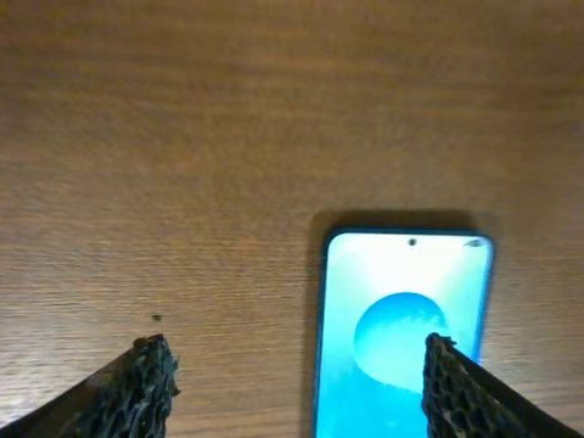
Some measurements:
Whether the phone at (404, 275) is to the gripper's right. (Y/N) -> Y
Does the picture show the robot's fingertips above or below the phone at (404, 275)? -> Below.
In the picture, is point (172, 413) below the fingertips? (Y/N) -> Y.
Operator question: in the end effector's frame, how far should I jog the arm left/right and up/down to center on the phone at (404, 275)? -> 4.3 centimeters to the right / 2.5 centimeters down.
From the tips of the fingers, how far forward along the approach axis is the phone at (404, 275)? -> Approx. 7.3 centimeters.
